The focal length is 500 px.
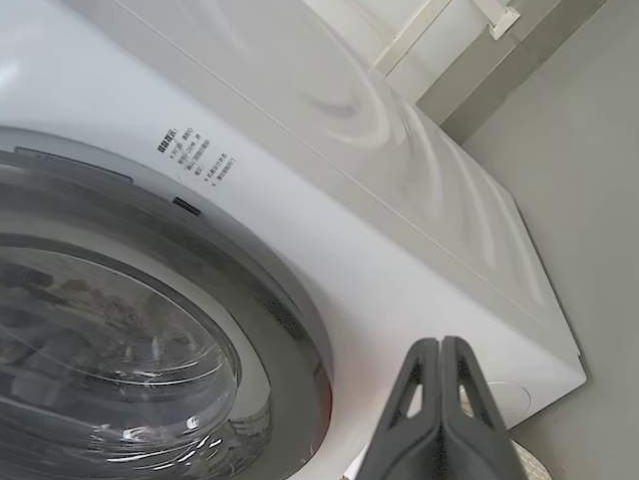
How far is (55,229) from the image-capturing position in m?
0.397

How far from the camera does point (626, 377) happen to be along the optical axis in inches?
18.99

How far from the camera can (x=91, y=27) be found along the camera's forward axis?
0.357 meters

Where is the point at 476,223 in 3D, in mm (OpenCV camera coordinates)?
(197, -22, 601)

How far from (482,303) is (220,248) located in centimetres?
24.1

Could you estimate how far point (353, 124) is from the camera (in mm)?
542

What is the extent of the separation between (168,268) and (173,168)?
77 mm

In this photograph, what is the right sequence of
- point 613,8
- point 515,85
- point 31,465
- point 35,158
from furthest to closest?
point 515,85 → point 613,8 → point 31,465 → point 35,158

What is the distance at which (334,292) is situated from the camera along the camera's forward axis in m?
0.453

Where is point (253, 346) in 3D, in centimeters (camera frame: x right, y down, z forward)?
(-5.8, 9.6, 45.6)

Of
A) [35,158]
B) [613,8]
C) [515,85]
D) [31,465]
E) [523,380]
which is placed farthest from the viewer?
[515,85]

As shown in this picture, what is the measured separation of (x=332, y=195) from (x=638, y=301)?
39.4 centimetres

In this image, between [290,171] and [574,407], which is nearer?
[290,171]

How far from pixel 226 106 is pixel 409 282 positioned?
8.12 inches

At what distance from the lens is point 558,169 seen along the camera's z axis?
0.789m

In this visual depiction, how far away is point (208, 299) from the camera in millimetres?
428

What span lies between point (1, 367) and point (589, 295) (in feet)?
2.286

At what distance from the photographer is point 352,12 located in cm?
122.3

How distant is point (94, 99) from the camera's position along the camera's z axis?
0.373m

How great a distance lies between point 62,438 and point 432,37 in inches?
43.64

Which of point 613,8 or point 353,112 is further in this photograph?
point 613,8

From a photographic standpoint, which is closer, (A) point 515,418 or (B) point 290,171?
(B) point 290,171

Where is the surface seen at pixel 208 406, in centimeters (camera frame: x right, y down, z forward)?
(-11.9, 18.0, 55.7)
